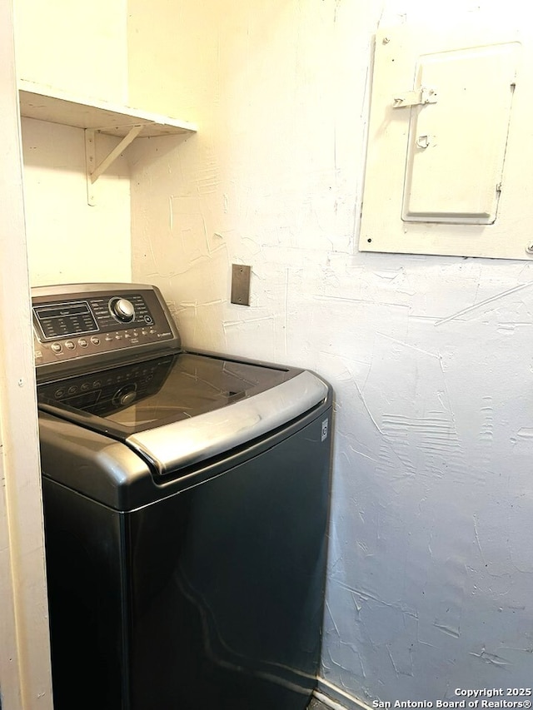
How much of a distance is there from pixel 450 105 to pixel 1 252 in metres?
0.91

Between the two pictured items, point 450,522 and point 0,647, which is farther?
point 450,522

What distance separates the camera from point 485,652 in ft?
3.93

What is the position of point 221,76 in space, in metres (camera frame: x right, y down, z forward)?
(-0.12, -0.74, 1.37)

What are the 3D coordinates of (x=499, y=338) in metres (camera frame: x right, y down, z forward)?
(0.49, -0.04, 1.09)

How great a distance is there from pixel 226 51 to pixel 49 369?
934mm

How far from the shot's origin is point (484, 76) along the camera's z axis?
101 centimetres

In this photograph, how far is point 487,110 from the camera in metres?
1.02

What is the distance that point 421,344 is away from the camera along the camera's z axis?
1.18m

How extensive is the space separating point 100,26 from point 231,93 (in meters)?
0.47

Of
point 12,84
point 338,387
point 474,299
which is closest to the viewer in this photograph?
point 12,84

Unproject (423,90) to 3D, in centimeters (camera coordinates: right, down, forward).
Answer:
(32, -55, 107)

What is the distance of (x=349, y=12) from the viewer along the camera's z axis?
1.15 meters

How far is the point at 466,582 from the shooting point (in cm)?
120

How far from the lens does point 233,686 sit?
1.07m

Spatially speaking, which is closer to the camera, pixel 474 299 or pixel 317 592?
pixel 474 299

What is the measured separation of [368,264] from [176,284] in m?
0.62

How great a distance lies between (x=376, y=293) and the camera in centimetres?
123

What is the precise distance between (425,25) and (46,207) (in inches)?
41.0

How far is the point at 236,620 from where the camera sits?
1042 millimetres

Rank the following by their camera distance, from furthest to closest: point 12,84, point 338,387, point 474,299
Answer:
point 338,387
point 474,299
point 12,84

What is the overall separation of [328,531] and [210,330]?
659 millimetres

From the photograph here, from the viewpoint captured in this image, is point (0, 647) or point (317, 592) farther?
point (317, 592)
